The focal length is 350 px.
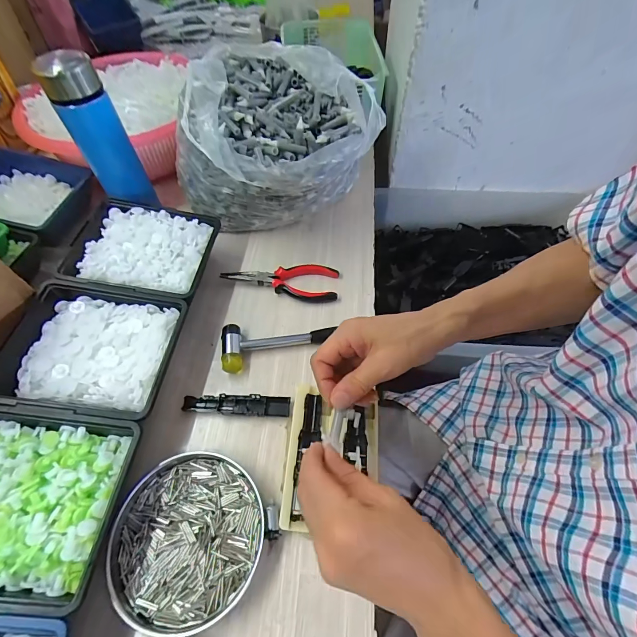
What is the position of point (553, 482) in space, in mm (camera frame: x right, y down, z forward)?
(215, 150, 317)

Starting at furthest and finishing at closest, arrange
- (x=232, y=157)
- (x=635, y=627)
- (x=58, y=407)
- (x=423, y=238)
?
(x=423, y=238)
(x=232, y=157)
(x=58, y=407)
(x=635, y=627)

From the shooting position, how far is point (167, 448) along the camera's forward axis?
0.379m

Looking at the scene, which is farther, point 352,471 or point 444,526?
point 444,526

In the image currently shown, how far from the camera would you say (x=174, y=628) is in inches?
11.05

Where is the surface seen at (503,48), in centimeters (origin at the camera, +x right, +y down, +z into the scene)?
(27.2, -39.6, 50.8)

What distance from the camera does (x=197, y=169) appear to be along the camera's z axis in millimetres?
465

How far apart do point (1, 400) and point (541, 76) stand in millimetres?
801

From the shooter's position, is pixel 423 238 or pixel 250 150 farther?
pixel 423 238

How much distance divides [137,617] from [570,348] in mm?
421

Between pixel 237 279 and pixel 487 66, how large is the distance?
1.638 ft

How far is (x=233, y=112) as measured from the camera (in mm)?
441

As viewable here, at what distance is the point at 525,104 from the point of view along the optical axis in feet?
1.839

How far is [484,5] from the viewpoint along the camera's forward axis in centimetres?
48.5

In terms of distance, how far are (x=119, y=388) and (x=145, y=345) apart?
5.2 centimetres

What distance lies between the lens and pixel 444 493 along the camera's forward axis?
0.437m

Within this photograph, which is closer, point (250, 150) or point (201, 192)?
point (250, 150)

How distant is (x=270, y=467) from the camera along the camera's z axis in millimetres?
360

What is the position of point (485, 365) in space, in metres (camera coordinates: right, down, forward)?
(0.223, 0.063, 0.464)

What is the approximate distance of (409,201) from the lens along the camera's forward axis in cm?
72.4

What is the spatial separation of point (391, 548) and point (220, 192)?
440mm

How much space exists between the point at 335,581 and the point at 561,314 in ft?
1.022

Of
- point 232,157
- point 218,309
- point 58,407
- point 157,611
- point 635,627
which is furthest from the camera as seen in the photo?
point 218,309
